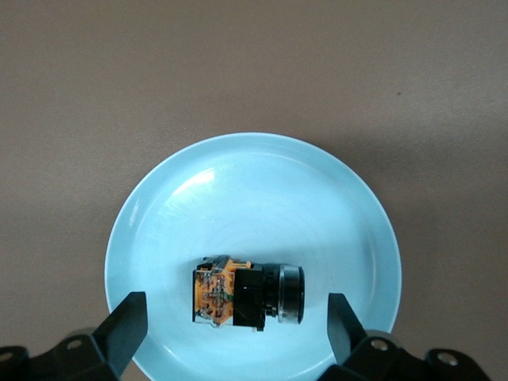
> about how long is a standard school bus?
a full-size school bus is usually around 11 to 12 metres long.
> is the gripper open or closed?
it's open
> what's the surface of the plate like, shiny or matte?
smooth and shiny
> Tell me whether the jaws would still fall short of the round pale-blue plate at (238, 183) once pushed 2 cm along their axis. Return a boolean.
true
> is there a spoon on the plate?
no, there's no spoon on the plate.
